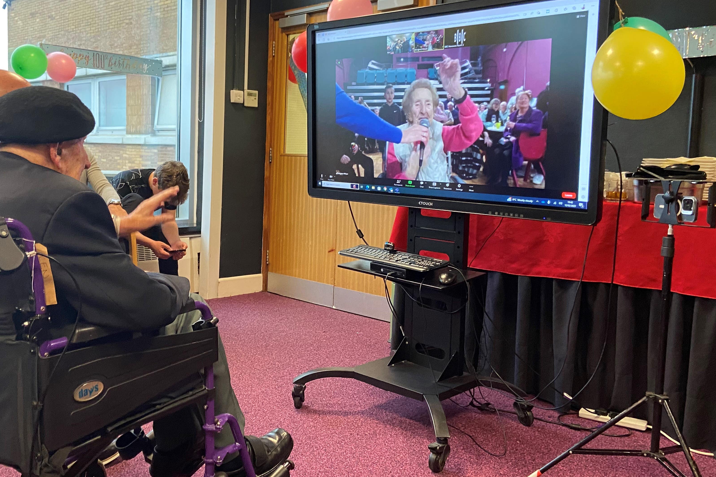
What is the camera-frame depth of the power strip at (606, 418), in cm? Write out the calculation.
Edge pixels: (578, 412), (647, 426)
Physical span across the line of sight ≈ 27.7 cm
Span in the image = √((647 − 578)² + (426 − 412)²) = 70 px
Focal length ≈ 670 px
Distance = focal length × physical span ÷ span in the image = 670 × 27.7 ÷ 70 = 265.1 cm
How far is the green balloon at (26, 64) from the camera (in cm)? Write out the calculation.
Edge pixels: (10, 61), (47, 61)
Physical span across the line of sight ≈ 20.0 cm
Span in the image = 47 − 10 = 37 px
Distance = focal length × physical span ÷ span in the image = 670 × 20.0 ÷ 37 = 362.2 cm
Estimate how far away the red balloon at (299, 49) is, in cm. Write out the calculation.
Edge pixels: (303, 31), (304, 72)
Physical span across the line of sight ≈ 23.6 cm
Span in the image = √((304 − 303)² + (72 − 31)²) = 41 px
Distance = focal length × physical span ÷ span in the image = 670 × 23.6 ÷ 41 = 385.7 cm
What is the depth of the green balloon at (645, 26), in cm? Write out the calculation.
Edge pixels: (613, 25), (670, 36)
Physical span across the line of sight ≈ 22.0 cm
Span in the image = √((670 − 613)² + (36 − 25)²) = 58 px
Distance = focal length × physical span ÷ span in the image = 670 × 22.0 ÷ 58 = 254.1 cm
